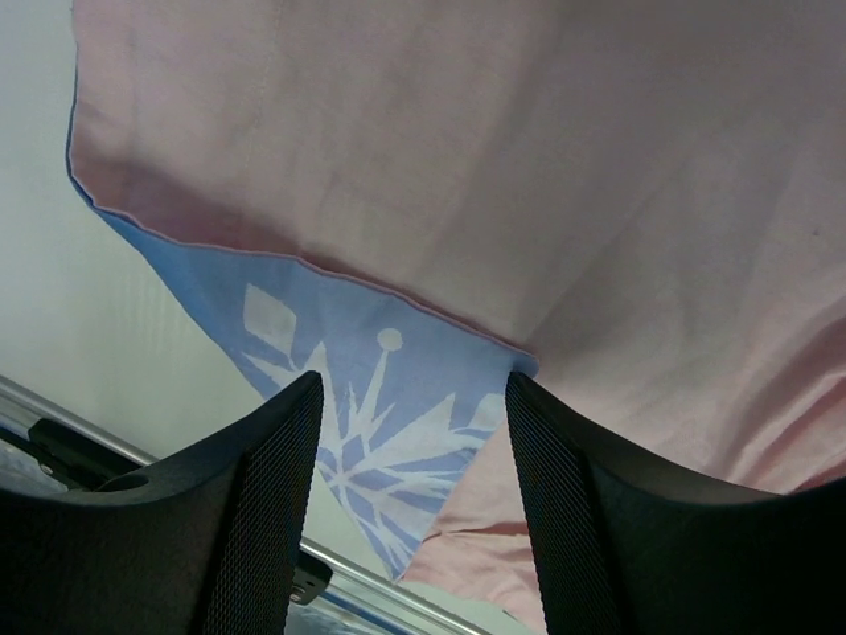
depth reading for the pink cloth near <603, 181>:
4.0 inches.
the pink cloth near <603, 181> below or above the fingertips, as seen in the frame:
Above.
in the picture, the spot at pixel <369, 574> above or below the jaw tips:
Below.
